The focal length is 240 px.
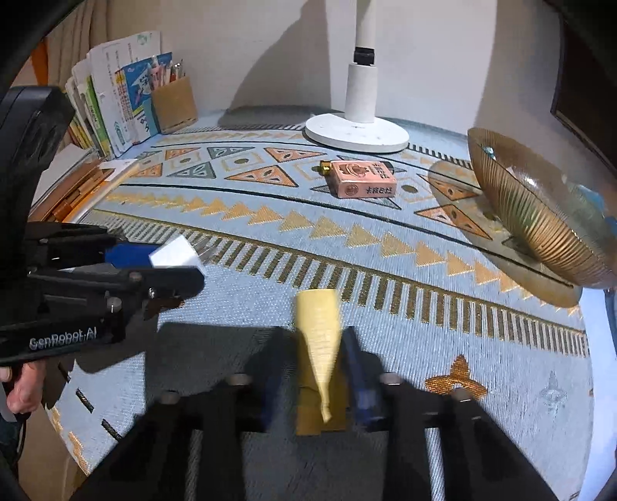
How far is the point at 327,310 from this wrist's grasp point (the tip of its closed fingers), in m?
0.018

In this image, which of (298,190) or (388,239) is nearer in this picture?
(388,239)

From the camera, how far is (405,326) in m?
0.132

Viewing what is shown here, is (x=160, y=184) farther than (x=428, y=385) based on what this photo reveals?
Yes

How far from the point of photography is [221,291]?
14.8cm

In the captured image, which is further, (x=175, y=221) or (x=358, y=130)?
(x=358, y=130)

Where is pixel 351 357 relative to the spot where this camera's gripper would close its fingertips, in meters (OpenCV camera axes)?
(0.016, -0.001, -0.035)

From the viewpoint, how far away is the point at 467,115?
28.4cm

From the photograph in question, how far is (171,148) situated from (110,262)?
12.92 inches

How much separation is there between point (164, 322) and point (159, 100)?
0.504 meters

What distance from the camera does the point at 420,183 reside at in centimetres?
23.4

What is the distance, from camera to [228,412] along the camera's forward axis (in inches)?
2.41

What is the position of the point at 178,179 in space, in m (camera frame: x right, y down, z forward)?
(-0.164, -0.116, 0.245)

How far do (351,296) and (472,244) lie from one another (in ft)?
0.426

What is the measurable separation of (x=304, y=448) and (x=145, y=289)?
0.366 ft

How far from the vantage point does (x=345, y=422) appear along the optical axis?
95 mm

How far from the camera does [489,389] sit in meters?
0.102

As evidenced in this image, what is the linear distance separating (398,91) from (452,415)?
0.455m

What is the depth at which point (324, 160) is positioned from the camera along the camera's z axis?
25.9 centimetres

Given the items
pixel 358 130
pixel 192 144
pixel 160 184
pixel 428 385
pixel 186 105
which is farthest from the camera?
pixel 186 105

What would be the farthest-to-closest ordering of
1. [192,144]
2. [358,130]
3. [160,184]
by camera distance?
[192,144] → [358,130] → [160,184]

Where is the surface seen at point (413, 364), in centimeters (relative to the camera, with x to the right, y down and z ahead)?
(5.7, 5.1, 11.7)

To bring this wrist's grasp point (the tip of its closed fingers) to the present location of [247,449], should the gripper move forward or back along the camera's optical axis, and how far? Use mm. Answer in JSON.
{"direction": "back", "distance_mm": 39}

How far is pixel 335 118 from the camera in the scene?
1.067 ft

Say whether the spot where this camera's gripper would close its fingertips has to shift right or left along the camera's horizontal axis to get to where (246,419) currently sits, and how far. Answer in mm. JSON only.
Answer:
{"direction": "left", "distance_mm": 22}

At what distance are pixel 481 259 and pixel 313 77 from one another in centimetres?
41.8

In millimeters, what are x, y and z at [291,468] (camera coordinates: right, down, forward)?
(-9, 94, 85)
